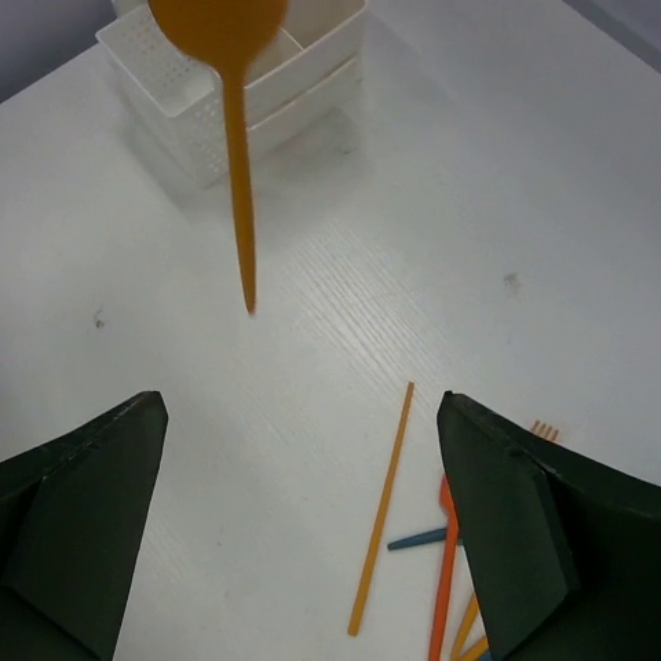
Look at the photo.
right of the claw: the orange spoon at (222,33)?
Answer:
no
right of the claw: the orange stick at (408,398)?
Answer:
yes
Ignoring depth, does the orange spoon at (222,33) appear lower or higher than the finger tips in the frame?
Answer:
higher
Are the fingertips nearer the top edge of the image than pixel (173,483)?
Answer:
yes
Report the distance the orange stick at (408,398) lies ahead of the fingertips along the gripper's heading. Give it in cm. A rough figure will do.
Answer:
16
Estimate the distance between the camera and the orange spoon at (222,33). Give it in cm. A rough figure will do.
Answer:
17
